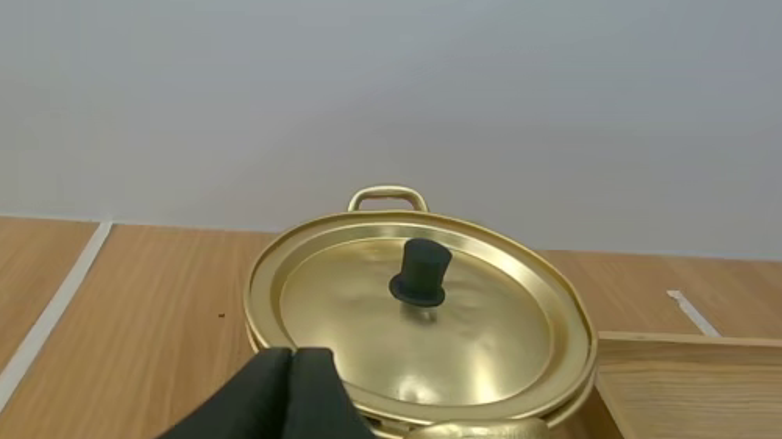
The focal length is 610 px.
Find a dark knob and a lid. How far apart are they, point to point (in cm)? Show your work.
Dark knob: pixel (417, 286), depth ≈ 28.4 cm
Lid: pixel (445, 322), depth ≈ 27.9 cm
Offset in the image plane ≈ 2.0 cm
Depth offset = 28.4 - 27.9 = 0.5 cm
Straight-line distance = sqrt(offset in the image plane^2 + depth offset^2) = sqrt(2.0^2 + 0.5^2) = 2.1 cm
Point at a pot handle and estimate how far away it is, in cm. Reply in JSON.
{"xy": [375, 192], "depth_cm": 37.7}
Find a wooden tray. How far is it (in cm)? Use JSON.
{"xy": [718, 435], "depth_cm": 32.5}
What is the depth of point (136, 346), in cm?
35.8
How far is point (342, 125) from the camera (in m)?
0.462
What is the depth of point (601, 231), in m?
0.517
